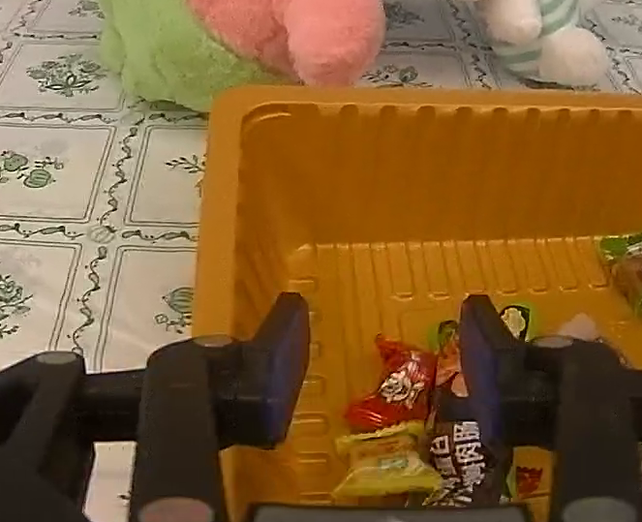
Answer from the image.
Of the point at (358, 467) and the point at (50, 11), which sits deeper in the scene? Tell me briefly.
The point at (50, 11).
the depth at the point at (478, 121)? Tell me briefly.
The point at (478, 121) sits about 284 mm away.
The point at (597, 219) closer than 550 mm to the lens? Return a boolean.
true
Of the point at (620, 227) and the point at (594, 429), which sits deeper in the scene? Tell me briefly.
The point at (620, 227), I'd say.
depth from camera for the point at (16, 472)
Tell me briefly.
Its depth is about 70 mm.
